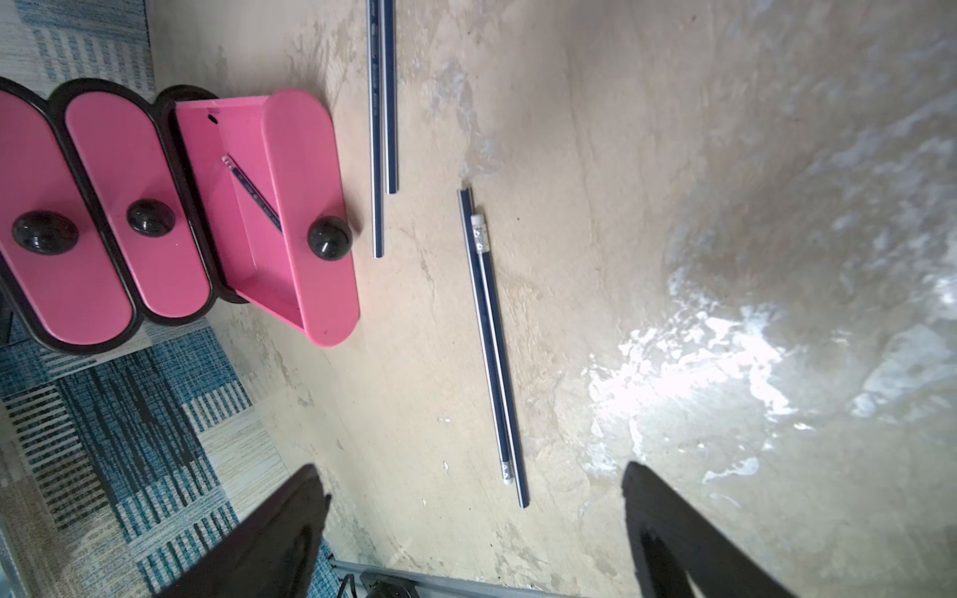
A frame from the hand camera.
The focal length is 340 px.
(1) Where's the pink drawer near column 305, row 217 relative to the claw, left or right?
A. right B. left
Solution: B
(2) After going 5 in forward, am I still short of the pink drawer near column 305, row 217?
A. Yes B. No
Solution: A
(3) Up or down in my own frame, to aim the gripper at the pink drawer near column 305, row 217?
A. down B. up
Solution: B
